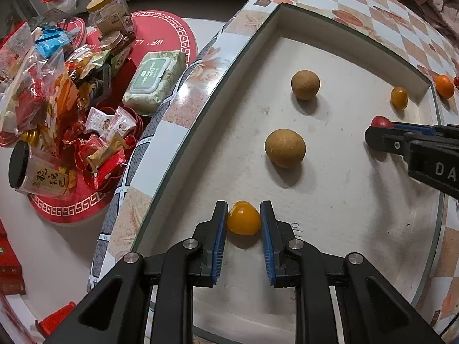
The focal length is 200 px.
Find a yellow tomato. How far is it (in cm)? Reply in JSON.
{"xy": [243, 218], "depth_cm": 10.9}
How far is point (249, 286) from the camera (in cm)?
11.4
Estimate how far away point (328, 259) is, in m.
0.068
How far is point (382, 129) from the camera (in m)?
0.122
